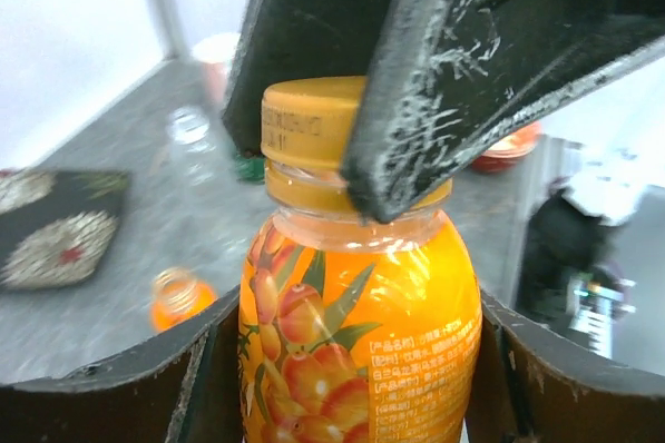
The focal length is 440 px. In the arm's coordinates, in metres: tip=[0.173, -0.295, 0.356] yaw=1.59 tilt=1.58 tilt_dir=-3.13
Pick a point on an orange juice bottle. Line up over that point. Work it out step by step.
Orange juice bottle: at (362, 320)
Where the gripper would land: (358, 286)
Gap right in the picture ≈ 0.000 m
Gap up in the picture ≈ -0.042 m
Picture right, in the arm's axes = (cos(yaw), sin(yaw)) = (cos(1.59), sin(1.59)) = (-0.019, 1.000)
Picture up, in the arm's axes = (-sin(yaw), cos(yaw)) = (-1.000, -0.019)
Move = gap right × picture right + gap up × picture up = 0.000 × (-0.019, 1.000) + (-0.042) × (-1.000, -0.019) = (0.042, 0.001) m
Goal = tip + move = (0.173, -0.295) + (0.042, 0.001) = (0.215, -0.294) m
Length of the move = √(0.042² + 0.001²) = 0.042 m
Already lined up (within 0.02 m)? 0.042 ≥ 0.02, so no
